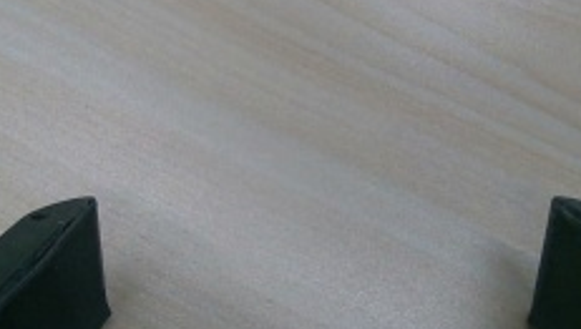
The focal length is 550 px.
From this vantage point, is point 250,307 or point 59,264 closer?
point 59,264

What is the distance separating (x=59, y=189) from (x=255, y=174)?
41mm

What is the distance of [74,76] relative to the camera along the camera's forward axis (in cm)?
12.5

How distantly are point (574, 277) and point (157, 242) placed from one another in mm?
73

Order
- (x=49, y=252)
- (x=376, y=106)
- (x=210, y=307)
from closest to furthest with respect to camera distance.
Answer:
(x=49, y=252) < (x=210, y=307) < (x=376, y=106)

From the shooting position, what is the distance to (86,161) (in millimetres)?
115

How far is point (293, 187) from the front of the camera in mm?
114

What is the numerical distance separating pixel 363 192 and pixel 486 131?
3.2cm

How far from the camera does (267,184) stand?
114 mm

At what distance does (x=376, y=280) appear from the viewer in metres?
0.106

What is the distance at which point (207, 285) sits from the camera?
0.104 metres

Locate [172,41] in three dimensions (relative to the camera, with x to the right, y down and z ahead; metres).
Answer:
(-0.028, -0.029, 0.130)

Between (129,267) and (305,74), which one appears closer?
(129,267)

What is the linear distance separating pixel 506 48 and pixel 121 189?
0.307 ft

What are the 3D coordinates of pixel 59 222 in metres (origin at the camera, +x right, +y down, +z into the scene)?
(-0.033, 0.008, 0.077)

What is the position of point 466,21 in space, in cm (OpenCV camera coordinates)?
(4.2, -3.4, 13.5)

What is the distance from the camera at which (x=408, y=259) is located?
108 mm

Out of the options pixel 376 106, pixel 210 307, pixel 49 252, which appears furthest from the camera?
pixel 376 106

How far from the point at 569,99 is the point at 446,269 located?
0.051 m

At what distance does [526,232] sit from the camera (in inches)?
4.40

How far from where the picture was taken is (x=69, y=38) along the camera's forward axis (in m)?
0.130

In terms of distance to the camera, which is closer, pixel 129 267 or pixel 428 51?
pixel 129 267

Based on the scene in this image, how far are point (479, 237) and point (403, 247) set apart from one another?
1.6cm
